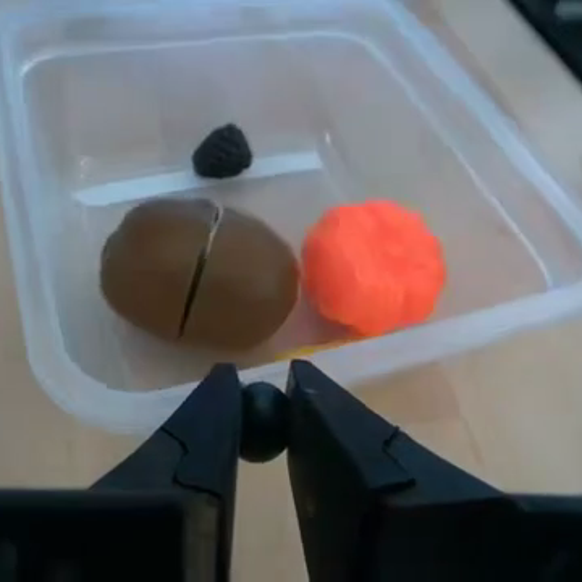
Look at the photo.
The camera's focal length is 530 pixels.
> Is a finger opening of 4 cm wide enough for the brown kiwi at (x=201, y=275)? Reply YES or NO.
NO
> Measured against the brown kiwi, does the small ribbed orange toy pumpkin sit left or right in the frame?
right
